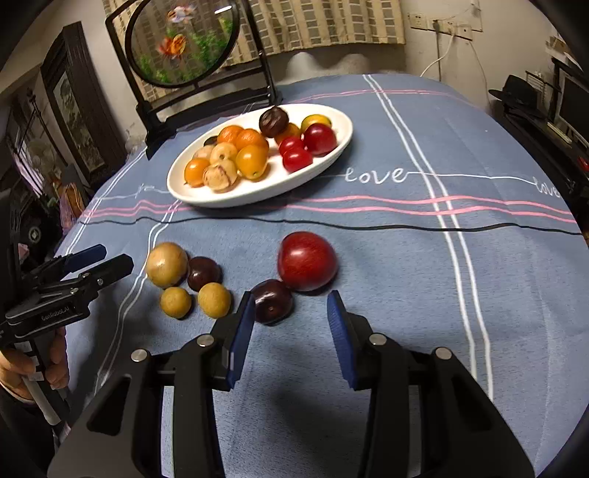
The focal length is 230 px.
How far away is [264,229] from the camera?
205mm

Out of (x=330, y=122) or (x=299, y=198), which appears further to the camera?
(x=330, y=122)

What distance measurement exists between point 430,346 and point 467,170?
191mm

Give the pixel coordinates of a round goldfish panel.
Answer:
[184, 40]

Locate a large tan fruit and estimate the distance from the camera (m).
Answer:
(166, 263), 0.180 m

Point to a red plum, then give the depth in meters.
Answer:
(307, 261), 0.139 meters

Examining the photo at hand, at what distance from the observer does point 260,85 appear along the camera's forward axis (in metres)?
0.945

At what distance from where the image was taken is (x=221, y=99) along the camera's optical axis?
0.437 meters

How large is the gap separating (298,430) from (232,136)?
0.321m

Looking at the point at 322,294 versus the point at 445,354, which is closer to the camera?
the point at 445,354

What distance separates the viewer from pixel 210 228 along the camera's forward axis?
0.225 m

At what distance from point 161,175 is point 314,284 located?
0.363 m

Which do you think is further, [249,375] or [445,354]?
[249,375]

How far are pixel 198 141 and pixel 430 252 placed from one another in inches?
14.39

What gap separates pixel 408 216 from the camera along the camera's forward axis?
0.174m

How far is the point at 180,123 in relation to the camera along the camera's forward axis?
18.82 inches

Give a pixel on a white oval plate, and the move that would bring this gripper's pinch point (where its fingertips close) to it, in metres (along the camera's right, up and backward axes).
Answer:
[331, 154], offset (0.037, 0.118, -0.075)

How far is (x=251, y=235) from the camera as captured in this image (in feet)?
0.673

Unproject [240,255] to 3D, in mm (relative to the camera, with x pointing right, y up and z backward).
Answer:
(-46, -13, -197)

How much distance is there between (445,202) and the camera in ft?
0.556

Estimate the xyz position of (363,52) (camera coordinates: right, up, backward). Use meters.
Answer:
(0.325, 0.854, -0.727)
